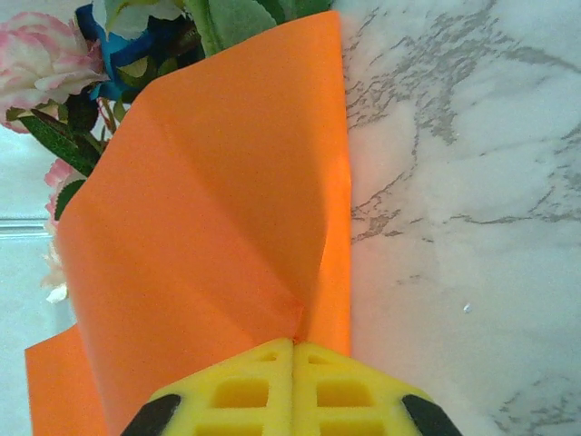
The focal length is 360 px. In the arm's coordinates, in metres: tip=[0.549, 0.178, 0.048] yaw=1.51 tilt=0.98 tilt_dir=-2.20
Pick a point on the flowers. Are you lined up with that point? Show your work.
Flowers: pixel (41, 54)
Spot straight below the gripper: (366, 338)
Error right in the picture ≈ -0.122 m
Error up in the picture ≈ 0.114 m
Picture right, in the arm's axes = (cos(yaw), sin(yaw)) = (cos(1.51), sin(1.51)) = (0.061, 0.998)
Picture up, in the arm's axes = (-sin(yaw), cos(yaw)) = (-0.998, 0.061)
Move = error right * picture right + error up * picture up = -0.122 * (0.061, 0.998) + 0.114 * (-0.998, 0.061) = (-0.121, -0.115) m
Goal = tip + move = (0.549, 0.178) + (-0.121, -0.115) = (0.428, 0.063) m
Length of the move = sqrt((-0.121)^2 + (-0.115)^2) = 0.167 m
Lined up (within 0.02 m)? 0.167 >= 0.02, so no
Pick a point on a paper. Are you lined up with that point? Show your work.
Paper: pixel (209, 209)
Spot straight below the gripper: (366, 338)
Error right in the picture ≈ -0.054 m
Error up in the picture ≈ 0.042 m
Picture right, in the arm's axes = (cos(yaw), sin(yaw)) = (cos(1.51), sin(1.51)) = (0.061, 0.998)
Picture up, in the arm's axes = (-sin(yaw), cos(yaw)) = (-0.998, 0.061)
Move = error right * picture right + error up * picture up = -0.054 * (0.061, 0.998) + 0.042 * (-0.998, 0.061) = (-0.045, -0.051) m
Goal = tip + move = (0.549, 0.178) + (-0.045, -0.051) = (0.504, 0.127) m
Length of the move = sqrt((-0.045)^2 + (-0.051)^2) = 0.068 m
Lined up (within 0.02 m)? 0.068 >= 0.02, so no
